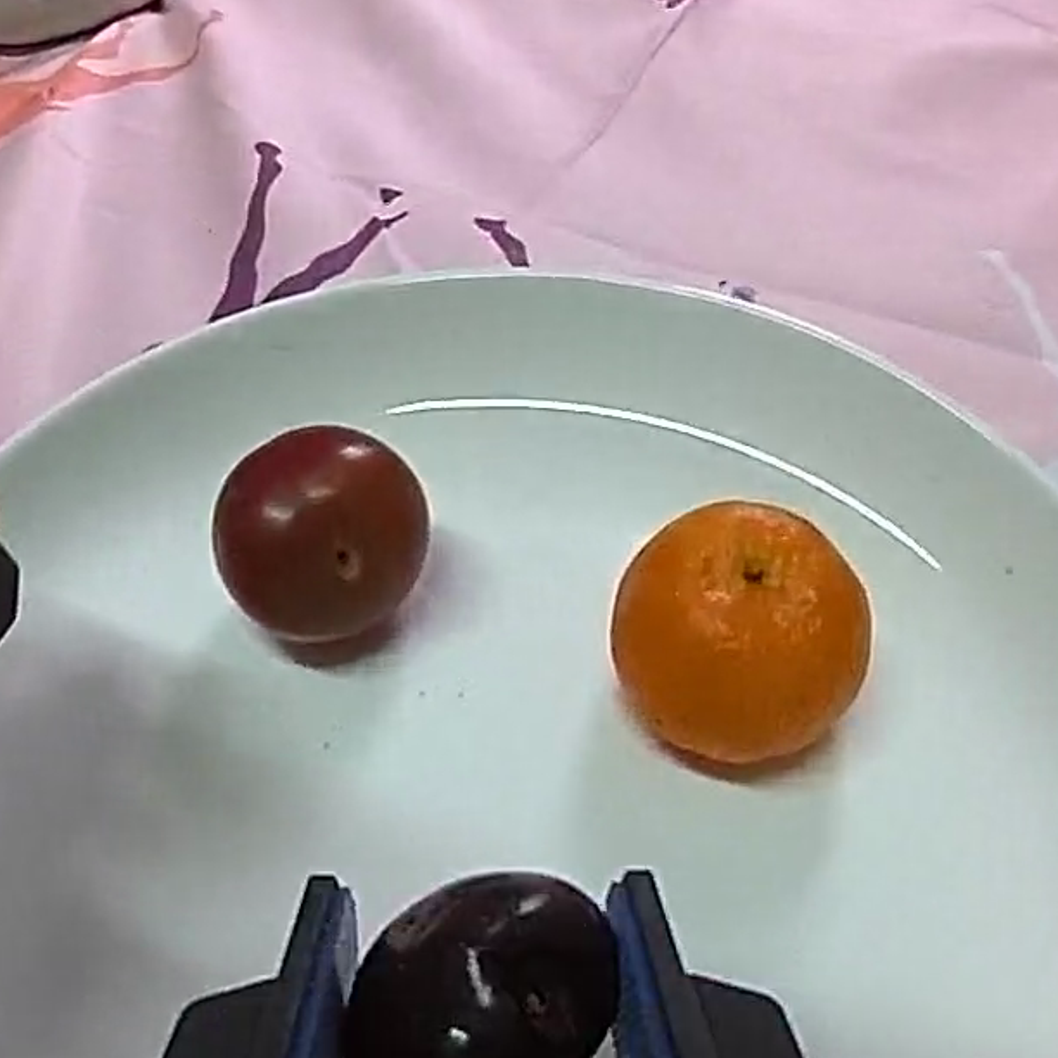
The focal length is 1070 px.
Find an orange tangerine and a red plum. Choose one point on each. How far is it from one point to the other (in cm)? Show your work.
Orange tangerine: pixel (739, 631), depth ~ 16.8 cm
Red plum: pixel (320, 531), depth ~ 18.3 cm
Offset across the image ~ 7.2 cm
Depth offset = 18.3 - 16.8 = 1.5 cm
Distance = sqrt(offset across the image**2 + depth offset**2) = sqrt(7.2**2 + 1.5**2) = 7.4 cm
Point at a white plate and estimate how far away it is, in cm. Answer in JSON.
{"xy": [1020, 981], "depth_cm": 15.6}
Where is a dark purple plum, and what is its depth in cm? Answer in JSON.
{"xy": [484, 1007], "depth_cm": 10.4}
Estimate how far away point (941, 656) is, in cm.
19.3
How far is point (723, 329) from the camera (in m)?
0.219
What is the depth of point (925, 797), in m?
0.179
